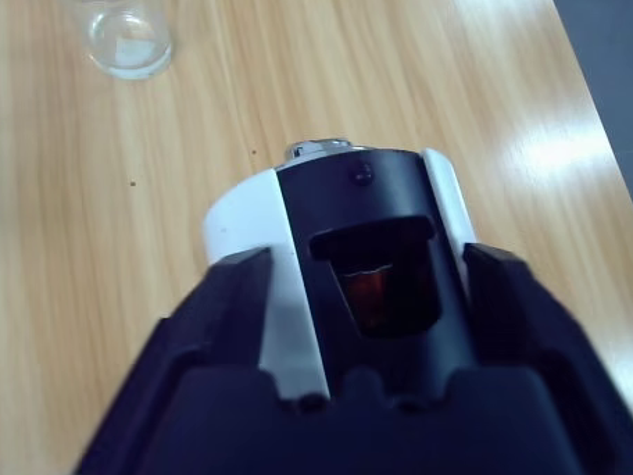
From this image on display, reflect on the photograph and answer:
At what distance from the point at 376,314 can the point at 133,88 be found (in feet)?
1.105

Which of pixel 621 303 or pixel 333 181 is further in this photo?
pixel 621 303

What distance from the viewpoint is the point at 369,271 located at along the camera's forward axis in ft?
0.433

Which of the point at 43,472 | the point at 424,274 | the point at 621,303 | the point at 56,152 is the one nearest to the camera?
the point at 424,274

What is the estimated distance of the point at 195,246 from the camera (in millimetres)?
341

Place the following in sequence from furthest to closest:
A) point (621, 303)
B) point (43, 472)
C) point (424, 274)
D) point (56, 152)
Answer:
1. point (621, 303)
2. point (56, 152)
3. point (43, 472)
4. point (424, 274)

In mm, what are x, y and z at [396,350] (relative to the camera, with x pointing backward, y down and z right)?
(-115, 33, 23)

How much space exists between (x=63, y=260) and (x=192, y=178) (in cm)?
11.3

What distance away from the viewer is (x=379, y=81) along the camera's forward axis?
0.413 metres

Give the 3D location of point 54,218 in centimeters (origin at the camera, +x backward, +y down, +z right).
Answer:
(-33.5, -1.3, -19.7)

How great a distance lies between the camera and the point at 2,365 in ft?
0.981

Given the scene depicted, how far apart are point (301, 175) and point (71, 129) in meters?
0.301

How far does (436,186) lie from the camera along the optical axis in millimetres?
138

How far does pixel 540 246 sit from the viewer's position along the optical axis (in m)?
0.383

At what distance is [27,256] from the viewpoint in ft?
1.061

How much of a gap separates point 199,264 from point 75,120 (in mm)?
154

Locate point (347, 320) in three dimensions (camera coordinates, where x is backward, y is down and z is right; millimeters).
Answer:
(-118, 24, 9)

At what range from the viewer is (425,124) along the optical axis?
40.6 centimetres

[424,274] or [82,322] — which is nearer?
[424,274]

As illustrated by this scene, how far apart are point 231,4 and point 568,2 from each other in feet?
5.680

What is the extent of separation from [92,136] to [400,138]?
262mm

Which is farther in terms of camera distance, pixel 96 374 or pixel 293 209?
pixel 96 374

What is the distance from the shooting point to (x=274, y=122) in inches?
15.12
